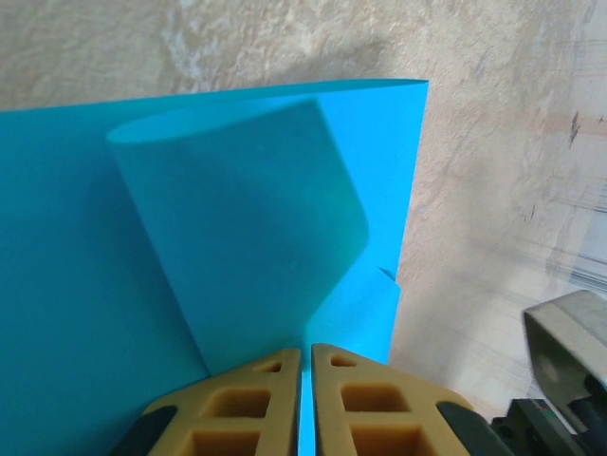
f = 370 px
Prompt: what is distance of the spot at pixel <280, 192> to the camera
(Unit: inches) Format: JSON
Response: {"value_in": 2.8}

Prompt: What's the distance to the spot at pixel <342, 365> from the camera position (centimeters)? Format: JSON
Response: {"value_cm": 8.1}

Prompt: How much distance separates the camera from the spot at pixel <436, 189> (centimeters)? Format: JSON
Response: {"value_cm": 12.5}

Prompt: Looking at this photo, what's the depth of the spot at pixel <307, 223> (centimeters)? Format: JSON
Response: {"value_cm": 7.8}

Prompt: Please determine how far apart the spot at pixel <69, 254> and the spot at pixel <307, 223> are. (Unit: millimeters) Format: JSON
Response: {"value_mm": 44}

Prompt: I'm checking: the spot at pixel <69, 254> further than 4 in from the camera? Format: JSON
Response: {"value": false}

